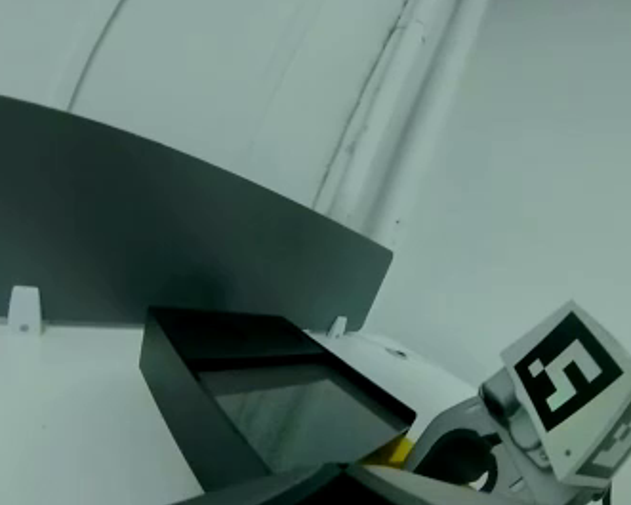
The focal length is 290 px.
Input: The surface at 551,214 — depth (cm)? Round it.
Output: 69 cm
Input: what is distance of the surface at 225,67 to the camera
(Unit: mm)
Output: 477 mm
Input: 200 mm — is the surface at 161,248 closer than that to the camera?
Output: no
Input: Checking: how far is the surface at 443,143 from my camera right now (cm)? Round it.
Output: 93 cm
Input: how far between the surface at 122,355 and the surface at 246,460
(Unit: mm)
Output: 259 mm
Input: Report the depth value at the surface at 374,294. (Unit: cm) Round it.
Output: 75 cm
